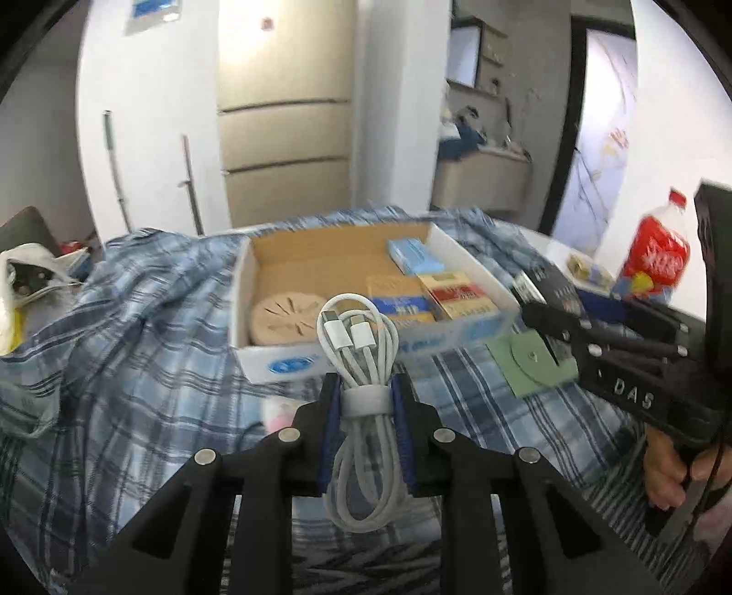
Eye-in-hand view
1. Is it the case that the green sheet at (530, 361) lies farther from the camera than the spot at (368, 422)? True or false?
true
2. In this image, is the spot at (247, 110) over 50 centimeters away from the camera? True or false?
true
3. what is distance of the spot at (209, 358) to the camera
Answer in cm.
approximately 21.0 centimeters
